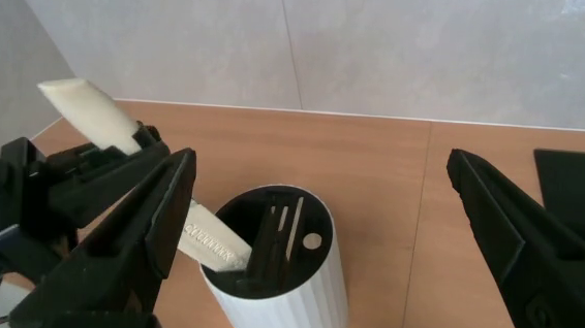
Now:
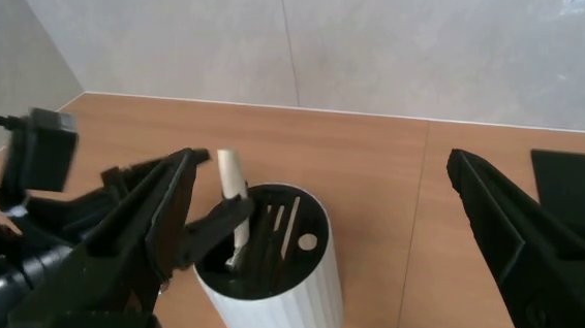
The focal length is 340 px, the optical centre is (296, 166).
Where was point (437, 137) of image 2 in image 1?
[440, 138]
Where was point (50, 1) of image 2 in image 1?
[54, 7]
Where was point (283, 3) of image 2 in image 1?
[285, 6]
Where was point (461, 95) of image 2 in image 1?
[463, 95]
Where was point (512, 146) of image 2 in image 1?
[514, 146]
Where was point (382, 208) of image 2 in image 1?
[386, 209]
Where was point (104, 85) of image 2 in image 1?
[108, 89]
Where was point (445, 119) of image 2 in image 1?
[448, 119]
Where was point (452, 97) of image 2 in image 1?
[454, 97]
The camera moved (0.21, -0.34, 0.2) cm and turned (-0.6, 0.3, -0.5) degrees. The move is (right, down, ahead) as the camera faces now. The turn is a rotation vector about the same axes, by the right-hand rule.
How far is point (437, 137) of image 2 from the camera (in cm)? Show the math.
Same point in image 1: (440, 138)
Lens distortion: small
Without the rotation = (440, 138) rotated by (0.6, -0.3, 0.5) degrees = (438, 136)
Disparity in x = 438 - 437 = 1 px, too small to triangulate
Depth by eye: about 70.8 cm
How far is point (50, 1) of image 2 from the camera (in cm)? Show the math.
Same point in image 1: (54, 7)
Lens distortion: small
Without the rotation = (54, 7) rotated by (0.6, -0.3, 0.5) degrees = (52, 0)
Disparity in x = 52 - 50 = 2 px, too small to triangulate
Depth by eye: about 95.7 cm
